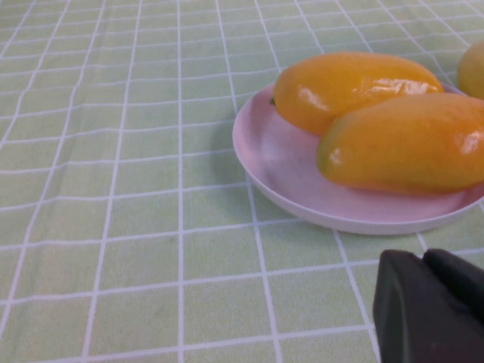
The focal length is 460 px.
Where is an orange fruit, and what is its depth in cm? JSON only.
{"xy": [327, 86], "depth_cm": 31.7}
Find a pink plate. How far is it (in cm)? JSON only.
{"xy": [276, 151], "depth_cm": 34.8}
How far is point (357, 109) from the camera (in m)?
0.310
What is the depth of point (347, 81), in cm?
31.5
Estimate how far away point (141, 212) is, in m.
0.310
